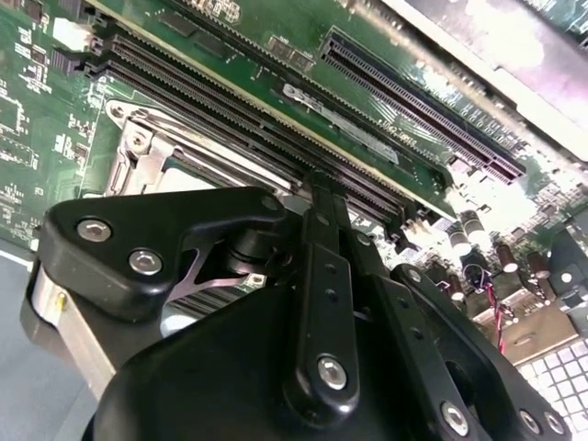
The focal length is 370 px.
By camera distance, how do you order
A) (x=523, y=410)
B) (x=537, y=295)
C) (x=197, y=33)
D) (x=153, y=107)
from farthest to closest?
(x=537, y=295)
(x=153, y=107)
(x=197, y=33)
(x=523, y=410)

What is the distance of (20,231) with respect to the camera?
20.2 centimetres

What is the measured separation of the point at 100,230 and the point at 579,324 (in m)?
0.19

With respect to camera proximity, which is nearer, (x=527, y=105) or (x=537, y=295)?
(x=527, y=105)

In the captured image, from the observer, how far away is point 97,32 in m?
0.12

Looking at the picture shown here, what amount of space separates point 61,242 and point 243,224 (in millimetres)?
45

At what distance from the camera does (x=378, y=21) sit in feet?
0.39

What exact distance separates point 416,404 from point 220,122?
0.383 feet

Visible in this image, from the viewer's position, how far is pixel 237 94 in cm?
14.0

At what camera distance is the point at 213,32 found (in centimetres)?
11.9

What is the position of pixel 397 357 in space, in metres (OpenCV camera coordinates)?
(0.022, 0.029, 0.075)

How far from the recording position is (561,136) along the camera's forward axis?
0.07 m

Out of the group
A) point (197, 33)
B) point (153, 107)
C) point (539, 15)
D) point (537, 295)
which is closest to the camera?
point (539, 15)

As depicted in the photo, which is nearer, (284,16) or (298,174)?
(284,16)

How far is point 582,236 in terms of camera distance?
0.15 meters

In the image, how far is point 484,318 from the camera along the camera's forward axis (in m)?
0.18

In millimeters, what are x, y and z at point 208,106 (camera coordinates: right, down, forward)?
(-33, -45, 144)

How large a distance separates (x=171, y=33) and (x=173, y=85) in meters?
0.04

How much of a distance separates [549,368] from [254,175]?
0.506 feet

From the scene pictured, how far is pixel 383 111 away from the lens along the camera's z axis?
0.14m

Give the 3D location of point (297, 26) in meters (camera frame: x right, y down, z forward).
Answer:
(0.002, -0.065, 0.122)

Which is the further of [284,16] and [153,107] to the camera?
[153,107]
